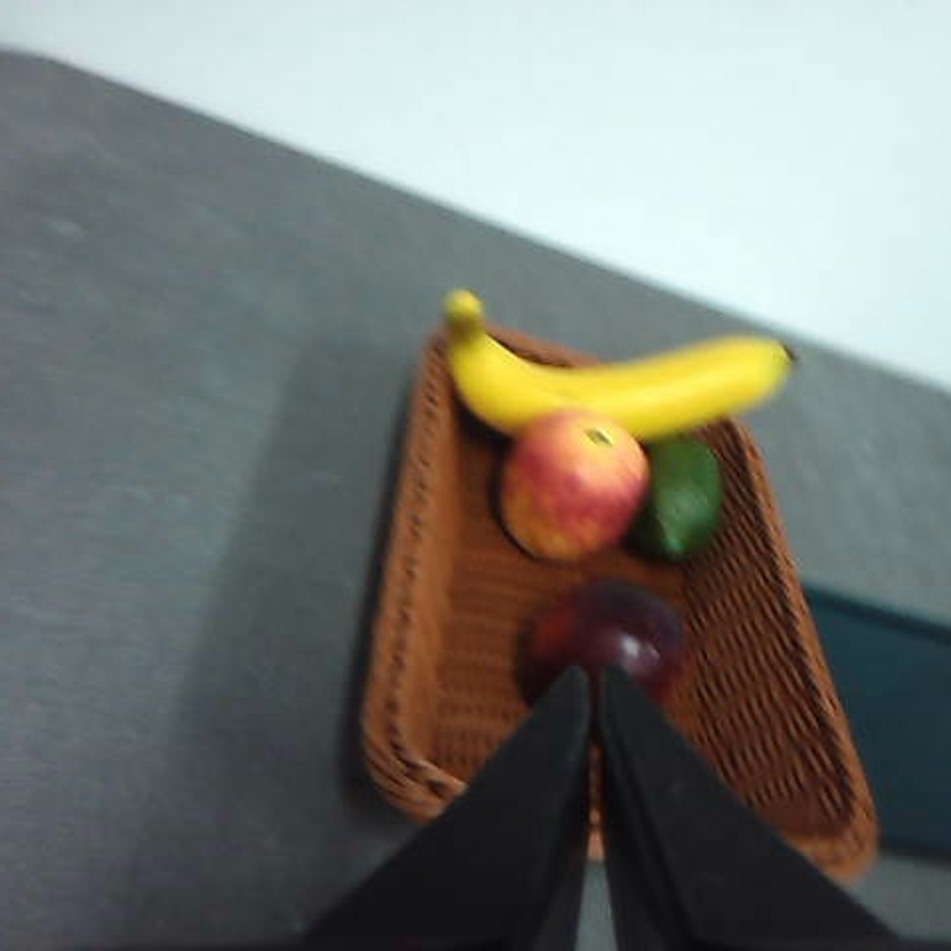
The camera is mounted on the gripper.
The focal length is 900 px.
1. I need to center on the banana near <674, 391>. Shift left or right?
Right.
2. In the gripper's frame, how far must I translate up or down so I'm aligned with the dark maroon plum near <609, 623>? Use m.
0.107m down.
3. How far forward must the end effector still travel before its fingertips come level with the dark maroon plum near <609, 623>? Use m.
0.206m.
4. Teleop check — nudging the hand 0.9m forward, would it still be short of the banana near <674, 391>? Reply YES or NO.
NO.
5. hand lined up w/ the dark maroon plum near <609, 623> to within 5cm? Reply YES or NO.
NO.
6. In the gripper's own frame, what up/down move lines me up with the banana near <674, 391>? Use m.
0.053m down.
